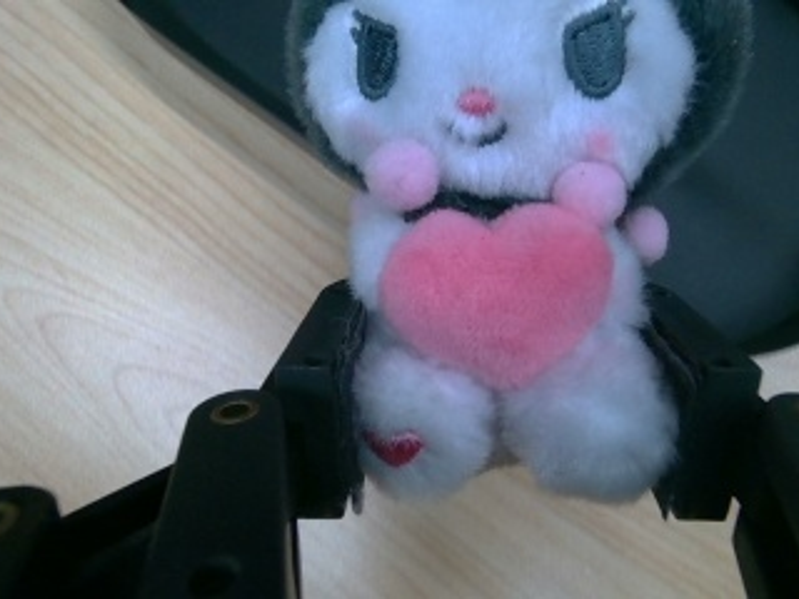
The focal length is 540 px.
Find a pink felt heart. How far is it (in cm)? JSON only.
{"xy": [500, 268], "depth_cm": 6.0}
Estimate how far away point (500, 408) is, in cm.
6.5
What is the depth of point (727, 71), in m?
0.066
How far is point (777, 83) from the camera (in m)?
0.186
